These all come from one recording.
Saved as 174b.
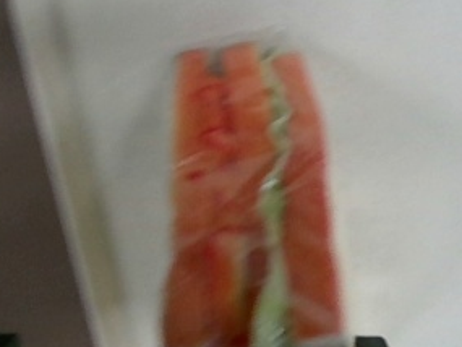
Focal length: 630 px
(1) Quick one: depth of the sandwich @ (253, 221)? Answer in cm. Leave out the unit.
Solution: 16.8
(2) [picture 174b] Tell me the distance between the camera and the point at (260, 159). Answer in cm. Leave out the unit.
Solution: 18.4
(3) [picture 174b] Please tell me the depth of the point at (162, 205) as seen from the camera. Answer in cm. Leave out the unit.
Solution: 24.6
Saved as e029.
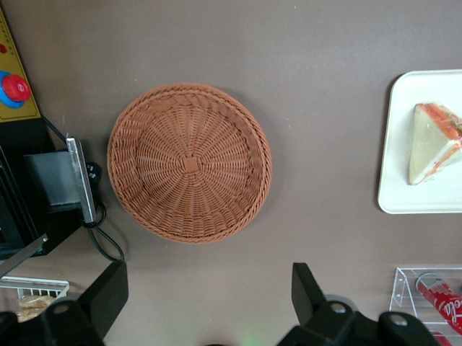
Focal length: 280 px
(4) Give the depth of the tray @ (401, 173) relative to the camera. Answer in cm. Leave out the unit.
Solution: 53.4
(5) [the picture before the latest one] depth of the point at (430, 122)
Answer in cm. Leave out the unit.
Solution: 23.2
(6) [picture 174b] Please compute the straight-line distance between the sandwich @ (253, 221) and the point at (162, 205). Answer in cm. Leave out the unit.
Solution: 8.5
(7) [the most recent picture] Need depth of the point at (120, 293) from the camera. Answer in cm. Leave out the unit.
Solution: 14.0
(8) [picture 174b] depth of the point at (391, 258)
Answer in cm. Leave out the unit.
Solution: 25.4
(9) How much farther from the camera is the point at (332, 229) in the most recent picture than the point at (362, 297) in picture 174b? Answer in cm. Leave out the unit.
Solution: 31.8
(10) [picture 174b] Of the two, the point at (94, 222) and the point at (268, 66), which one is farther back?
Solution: point at (94, 222)
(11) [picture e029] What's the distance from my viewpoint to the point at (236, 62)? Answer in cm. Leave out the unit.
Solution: 49.0
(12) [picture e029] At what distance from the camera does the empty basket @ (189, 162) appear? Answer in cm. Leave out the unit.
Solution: 53.6
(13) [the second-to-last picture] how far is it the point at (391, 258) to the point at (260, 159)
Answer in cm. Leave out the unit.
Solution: 9.7
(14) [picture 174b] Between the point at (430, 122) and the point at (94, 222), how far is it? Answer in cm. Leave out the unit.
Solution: 13.4
